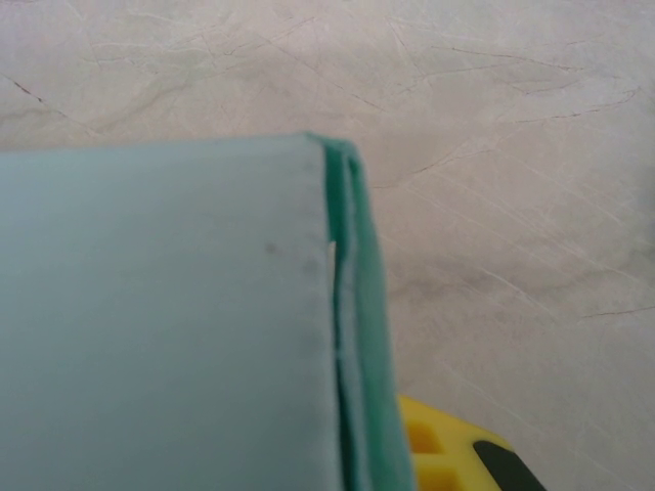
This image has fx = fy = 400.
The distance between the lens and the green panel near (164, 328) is 4.9 in.
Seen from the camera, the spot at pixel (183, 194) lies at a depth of 5.7 in.
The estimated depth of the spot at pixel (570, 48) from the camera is 6.5 in.
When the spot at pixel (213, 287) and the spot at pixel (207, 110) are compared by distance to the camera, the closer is the spot at pixel (213, 287).
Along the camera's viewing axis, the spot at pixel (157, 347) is 4.7 in out.
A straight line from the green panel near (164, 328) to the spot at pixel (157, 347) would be 0.2 in long.
